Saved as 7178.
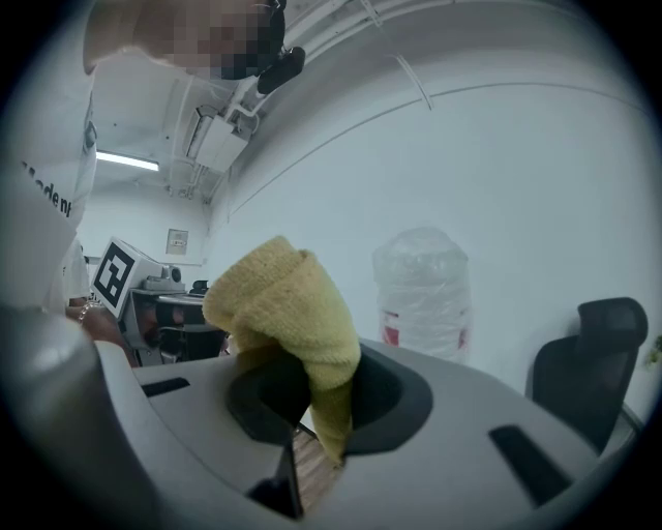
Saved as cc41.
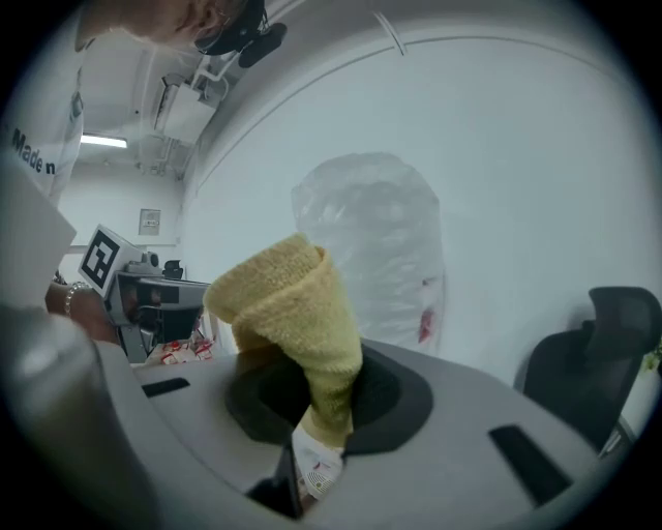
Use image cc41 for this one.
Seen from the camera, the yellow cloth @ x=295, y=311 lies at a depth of 6.6 centimetres.
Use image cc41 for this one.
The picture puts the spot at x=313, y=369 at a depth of 7.2 centimetres.
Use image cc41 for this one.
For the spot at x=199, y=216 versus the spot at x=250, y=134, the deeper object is the spot at x=199, y=216.
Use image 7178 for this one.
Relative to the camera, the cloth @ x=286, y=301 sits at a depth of 6.8 centimetres.
